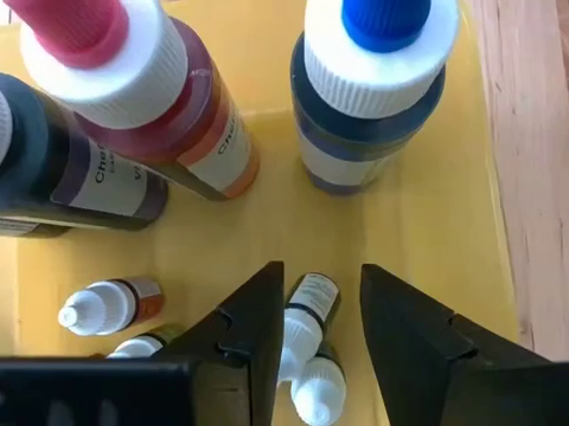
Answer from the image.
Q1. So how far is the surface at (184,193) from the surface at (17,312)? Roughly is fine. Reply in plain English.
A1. It's about 3 inches.

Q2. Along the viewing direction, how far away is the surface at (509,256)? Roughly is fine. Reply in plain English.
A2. Somewhere near 6 inches.

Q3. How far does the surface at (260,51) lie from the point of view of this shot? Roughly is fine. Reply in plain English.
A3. Somewhere near 7 inches.

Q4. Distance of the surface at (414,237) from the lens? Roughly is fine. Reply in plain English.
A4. About 6 inches from the camera.

